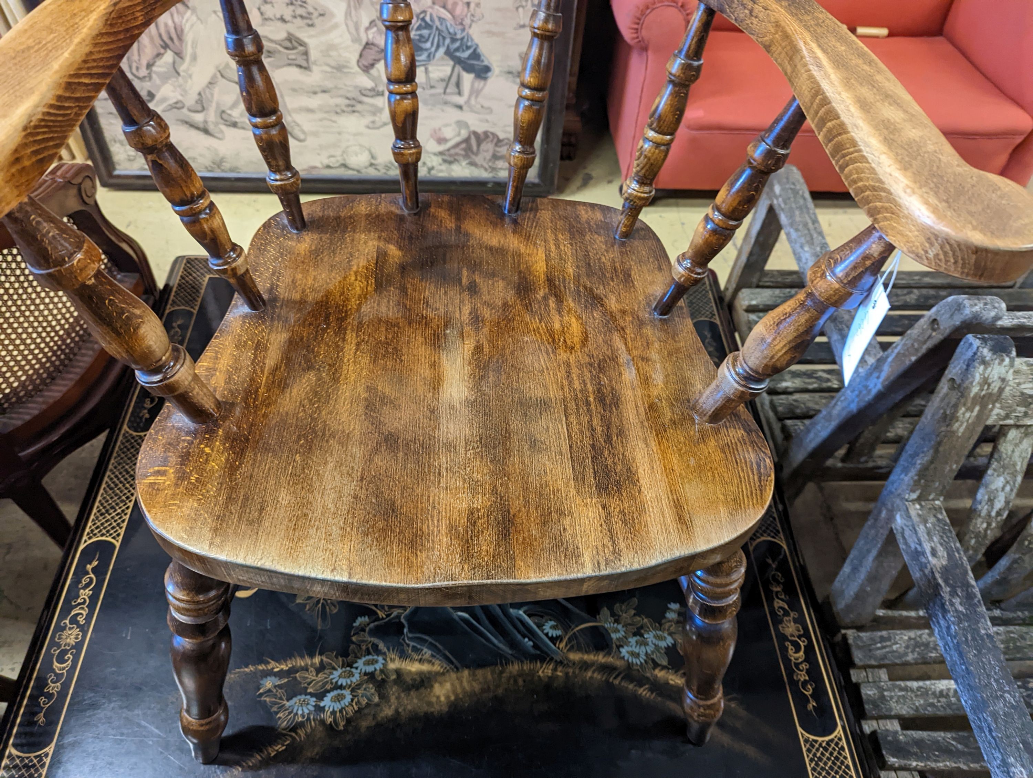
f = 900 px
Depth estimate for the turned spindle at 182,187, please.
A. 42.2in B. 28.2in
B.
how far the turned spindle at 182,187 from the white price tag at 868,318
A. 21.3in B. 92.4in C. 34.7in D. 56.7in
A.
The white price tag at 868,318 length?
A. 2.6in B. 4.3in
B.
